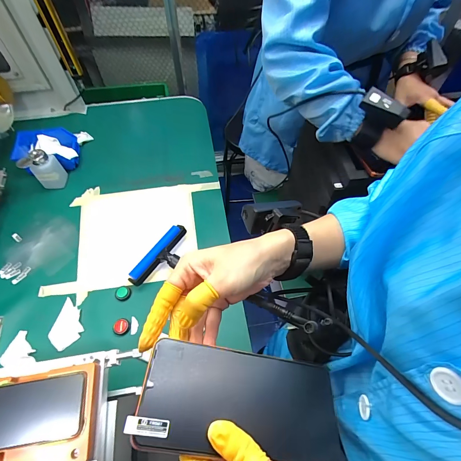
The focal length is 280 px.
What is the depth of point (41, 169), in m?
0.68
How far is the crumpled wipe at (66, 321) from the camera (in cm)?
55.7
